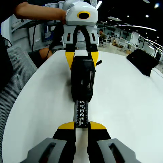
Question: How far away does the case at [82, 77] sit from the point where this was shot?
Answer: 13.1 centimeters

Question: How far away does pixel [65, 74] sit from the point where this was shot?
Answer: 24.8 centimeters

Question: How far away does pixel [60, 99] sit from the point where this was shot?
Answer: 16.6 centimeters

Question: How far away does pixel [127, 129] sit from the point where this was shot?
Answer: 10.6 centimeters

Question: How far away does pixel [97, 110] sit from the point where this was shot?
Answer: 14.6 centimeters

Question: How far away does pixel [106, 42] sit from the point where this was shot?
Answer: 370.0 centimeters

